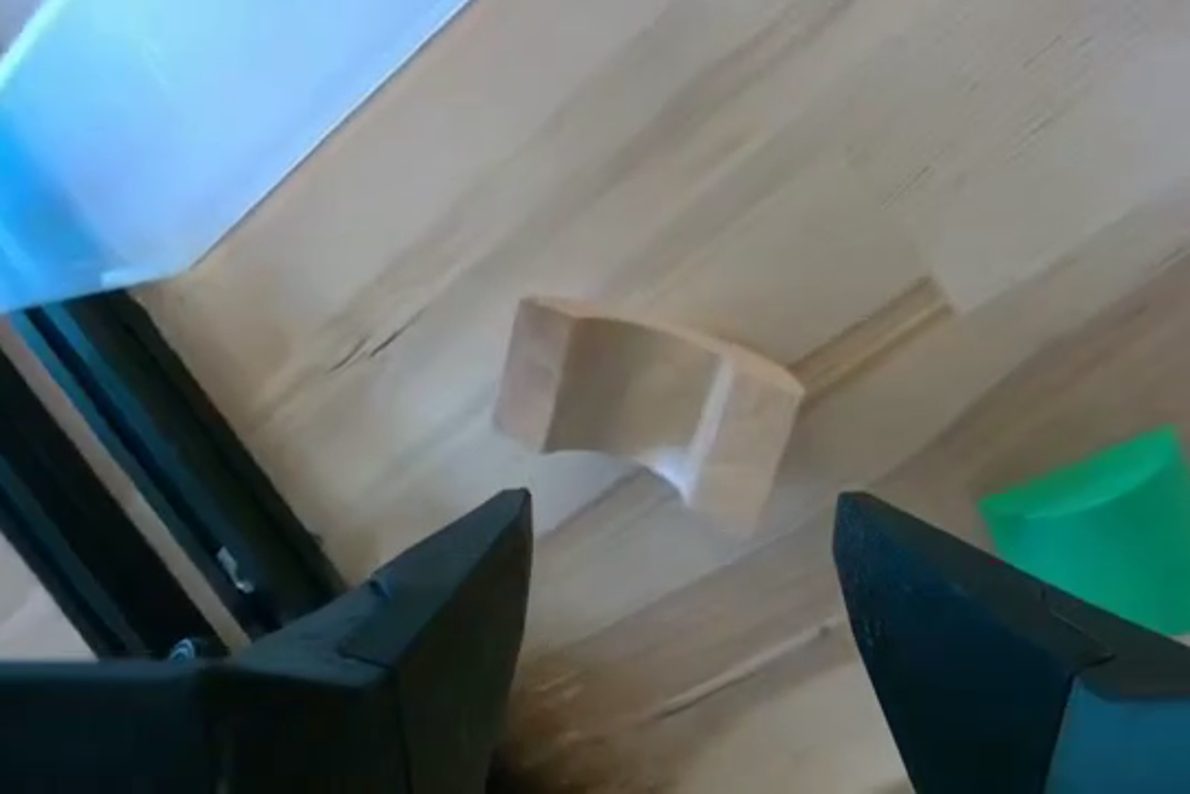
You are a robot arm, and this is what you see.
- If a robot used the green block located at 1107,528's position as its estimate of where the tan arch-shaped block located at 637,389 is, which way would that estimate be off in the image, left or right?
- Right.
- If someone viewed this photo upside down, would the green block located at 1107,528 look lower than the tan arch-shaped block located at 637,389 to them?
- No.
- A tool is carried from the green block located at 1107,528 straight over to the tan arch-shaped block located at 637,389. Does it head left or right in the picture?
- Left.
